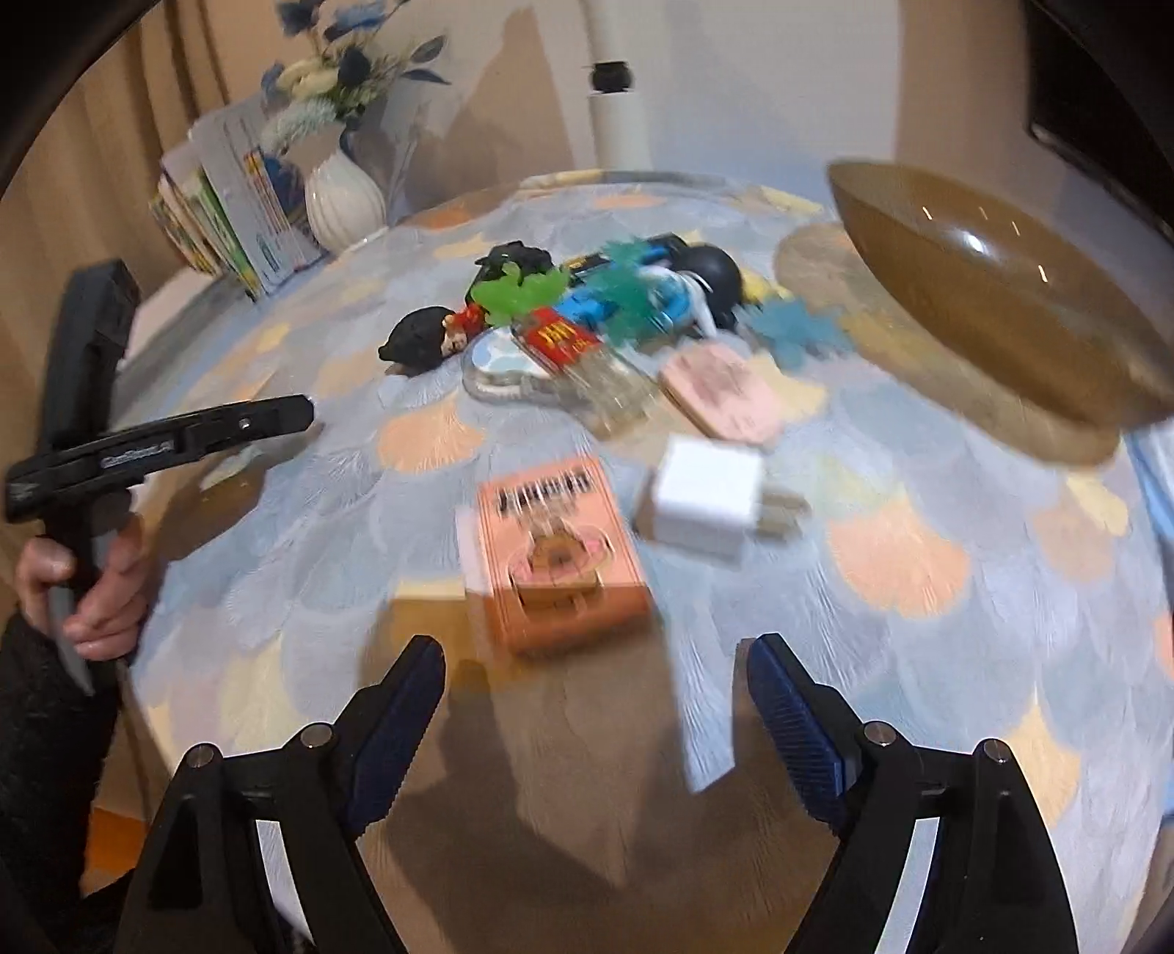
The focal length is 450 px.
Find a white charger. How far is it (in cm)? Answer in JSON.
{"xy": [705, 507], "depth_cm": 12.1}
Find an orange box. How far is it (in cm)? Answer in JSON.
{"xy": [557, 547], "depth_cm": 12.2}
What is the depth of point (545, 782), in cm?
10.3
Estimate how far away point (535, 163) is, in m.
0.398
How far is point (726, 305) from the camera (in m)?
0.193
